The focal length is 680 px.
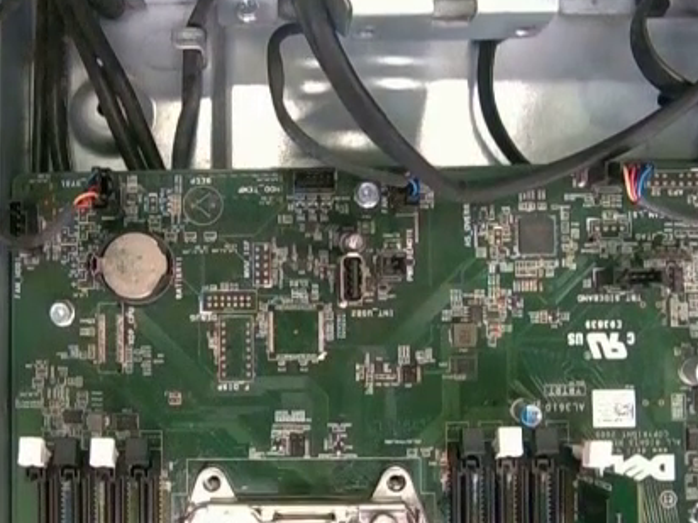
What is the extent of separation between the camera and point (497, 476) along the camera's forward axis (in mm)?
202

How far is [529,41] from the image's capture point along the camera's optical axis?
0.769ft

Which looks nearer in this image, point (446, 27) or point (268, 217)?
point (446, 27)

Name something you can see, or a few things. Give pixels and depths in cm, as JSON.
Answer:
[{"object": "coin-cell battery", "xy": [138, 264], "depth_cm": 19.7}]

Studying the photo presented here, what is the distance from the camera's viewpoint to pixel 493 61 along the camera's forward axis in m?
0.232

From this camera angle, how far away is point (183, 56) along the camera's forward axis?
0.224 m

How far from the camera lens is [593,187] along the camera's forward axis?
0.217m

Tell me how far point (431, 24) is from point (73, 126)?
5.38 inches

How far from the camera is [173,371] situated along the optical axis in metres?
0.200

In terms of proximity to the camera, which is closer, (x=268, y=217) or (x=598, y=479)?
(x=598, y=479)

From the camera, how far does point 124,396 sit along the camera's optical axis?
19.8cm

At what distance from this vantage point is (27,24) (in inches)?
8.57

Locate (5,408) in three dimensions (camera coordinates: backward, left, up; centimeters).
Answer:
(-19.3, 10.5, -4.5)

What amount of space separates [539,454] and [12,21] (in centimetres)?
20.6

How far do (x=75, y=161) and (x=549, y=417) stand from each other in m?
0.173

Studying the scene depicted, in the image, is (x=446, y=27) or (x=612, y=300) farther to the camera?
(x=612, y=300)

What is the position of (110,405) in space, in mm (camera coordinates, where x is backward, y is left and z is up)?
(-197, 73, -44)

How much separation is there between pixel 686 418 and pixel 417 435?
0.082 m
